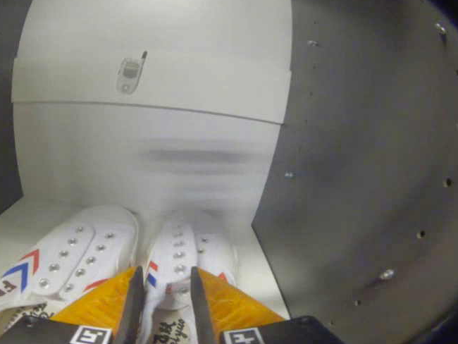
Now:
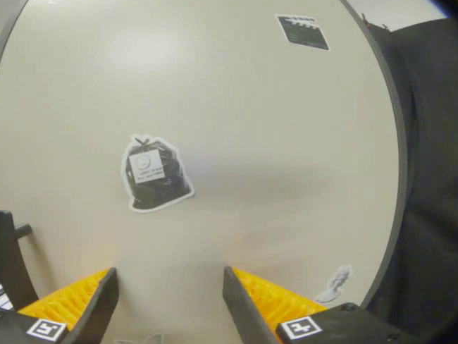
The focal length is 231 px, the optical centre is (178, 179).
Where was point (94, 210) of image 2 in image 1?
out of view
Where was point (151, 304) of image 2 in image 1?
out of view
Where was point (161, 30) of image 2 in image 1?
out of view
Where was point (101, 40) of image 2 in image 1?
out of view
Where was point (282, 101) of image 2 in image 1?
out of view
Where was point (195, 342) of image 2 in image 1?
out of view
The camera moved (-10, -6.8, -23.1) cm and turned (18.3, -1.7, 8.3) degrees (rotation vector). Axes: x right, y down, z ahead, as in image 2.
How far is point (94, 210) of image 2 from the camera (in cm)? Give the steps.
In image 1: out of view, so can't triangulate
Depth ~ 14.5 cm
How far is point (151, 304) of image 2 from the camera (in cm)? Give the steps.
In image 1: out of view, so can't triangulate
Depth ~ 14.9 cm
